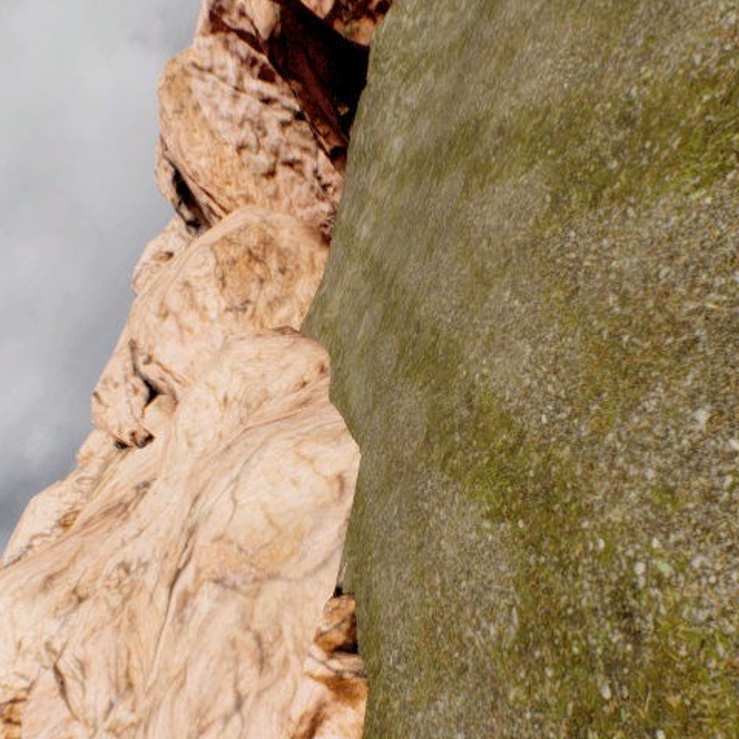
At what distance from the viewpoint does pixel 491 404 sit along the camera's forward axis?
17.2 ft

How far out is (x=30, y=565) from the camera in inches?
946

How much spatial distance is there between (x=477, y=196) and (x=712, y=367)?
5323mm

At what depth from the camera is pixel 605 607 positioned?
309 cm

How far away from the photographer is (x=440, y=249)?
340 inches

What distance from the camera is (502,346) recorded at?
5.47m

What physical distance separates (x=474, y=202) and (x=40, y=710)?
78.3ft

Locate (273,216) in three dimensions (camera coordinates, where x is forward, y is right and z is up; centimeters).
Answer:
(3124, -595, 931)

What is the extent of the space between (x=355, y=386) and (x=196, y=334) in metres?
18.6

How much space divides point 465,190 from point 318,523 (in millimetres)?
6465

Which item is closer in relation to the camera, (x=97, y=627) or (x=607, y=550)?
(x=607, y=550)

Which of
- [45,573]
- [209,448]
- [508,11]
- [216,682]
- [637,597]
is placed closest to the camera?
[637,597]

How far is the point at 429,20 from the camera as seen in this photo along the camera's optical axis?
1769 centimetres

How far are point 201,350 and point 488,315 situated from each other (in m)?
25.2

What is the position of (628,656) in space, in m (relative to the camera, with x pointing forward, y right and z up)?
(2.81, 1.52, -1.69)

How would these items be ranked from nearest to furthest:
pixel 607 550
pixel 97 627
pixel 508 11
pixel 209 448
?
pixel 607 550 → pixel 508 11 → pixel 97 627 → pixel 209 448

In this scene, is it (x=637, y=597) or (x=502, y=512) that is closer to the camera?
(x=637, y=597)

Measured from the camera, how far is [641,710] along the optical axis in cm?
262

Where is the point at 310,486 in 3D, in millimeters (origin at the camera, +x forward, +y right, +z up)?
(9963, -1212, -2436)

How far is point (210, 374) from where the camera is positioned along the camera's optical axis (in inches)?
760

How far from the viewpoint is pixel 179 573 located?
428 inches

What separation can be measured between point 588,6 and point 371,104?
17222 mm

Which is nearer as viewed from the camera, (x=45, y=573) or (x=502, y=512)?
(x=502, y=512)
